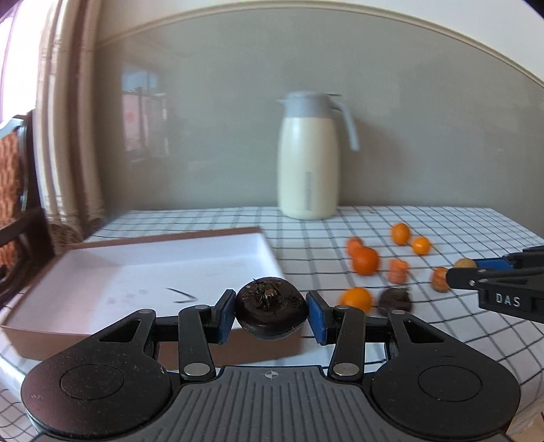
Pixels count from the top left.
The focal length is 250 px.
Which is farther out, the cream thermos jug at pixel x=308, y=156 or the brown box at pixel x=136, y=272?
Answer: the cream thermos jug
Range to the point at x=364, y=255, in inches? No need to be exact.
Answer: 13 inches
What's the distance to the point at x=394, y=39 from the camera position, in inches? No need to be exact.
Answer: 19 inches
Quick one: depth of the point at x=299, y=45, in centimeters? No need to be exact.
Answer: 51 centimeters
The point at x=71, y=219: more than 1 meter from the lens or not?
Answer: no
